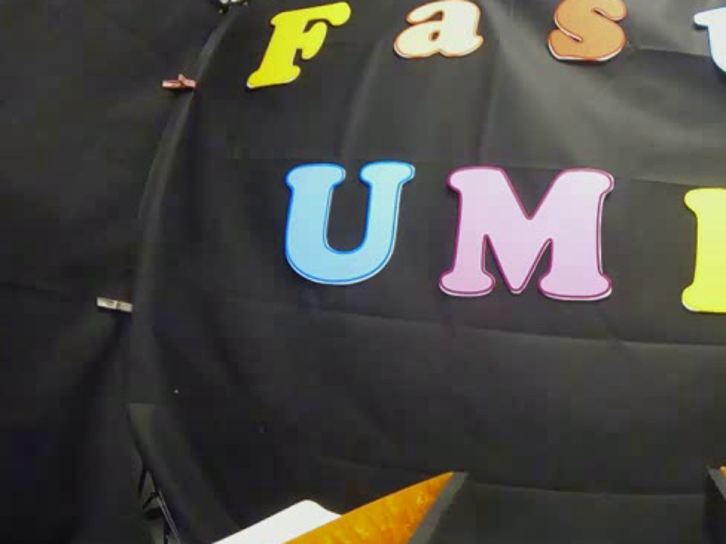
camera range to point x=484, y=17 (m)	1.10
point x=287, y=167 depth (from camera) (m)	1.25
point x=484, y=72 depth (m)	1.08
